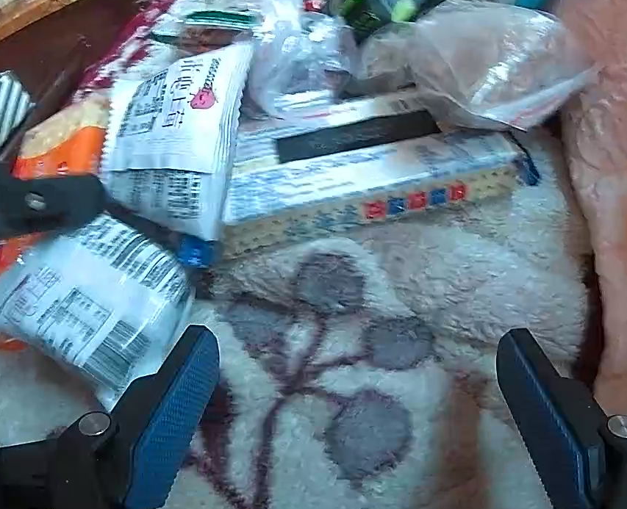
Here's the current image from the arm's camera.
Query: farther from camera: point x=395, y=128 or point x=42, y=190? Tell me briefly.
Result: Point x=395, y=128 is deeper.
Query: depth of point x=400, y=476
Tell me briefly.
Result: Around 11.5 centimeters.
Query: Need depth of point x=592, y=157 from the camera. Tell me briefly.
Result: The camera is 14.2 centimeters from point x=592, y=157.
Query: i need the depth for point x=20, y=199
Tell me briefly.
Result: 11.3 centimeters.
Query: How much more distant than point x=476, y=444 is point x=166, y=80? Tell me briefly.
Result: Point x=166, y=80 is farther by 3.9 centimeters.
